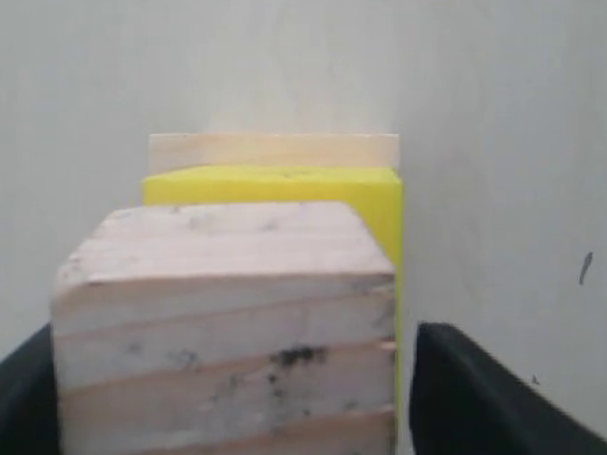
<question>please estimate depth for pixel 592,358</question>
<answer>0.290 metres</answer>
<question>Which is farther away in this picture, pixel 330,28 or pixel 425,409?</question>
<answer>pixel 330,28</answer>
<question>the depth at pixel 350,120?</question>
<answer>0.285 metres</answer>
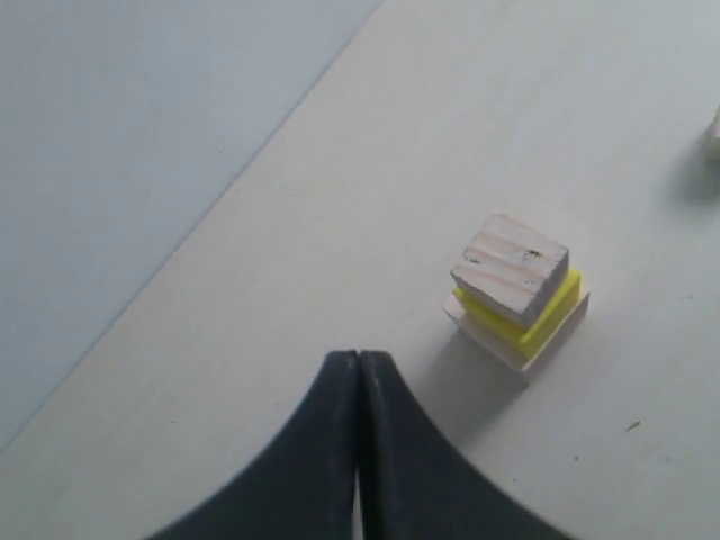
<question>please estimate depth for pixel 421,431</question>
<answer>0.084 metres</answer>
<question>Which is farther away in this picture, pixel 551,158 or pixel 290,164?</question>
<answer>pixel 290,164</answer>
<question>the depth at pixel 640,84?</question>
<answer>0.532 metres</answer>
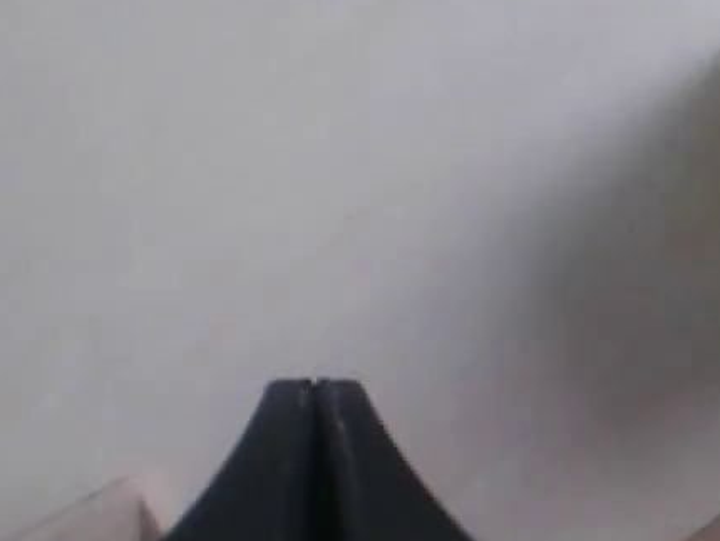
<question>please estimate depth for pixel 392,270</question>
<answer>0.157 metres</answer>
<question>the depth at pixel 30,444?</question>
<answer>0.141 metres</answer>
